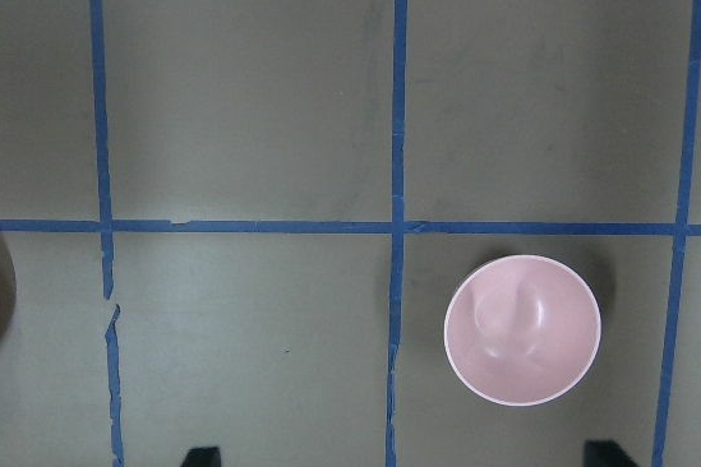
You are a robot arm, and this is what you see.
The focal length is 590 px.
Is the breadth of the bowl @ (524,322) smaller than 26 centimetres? Yep
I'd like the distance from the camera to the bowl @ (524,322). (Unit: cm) 50.4
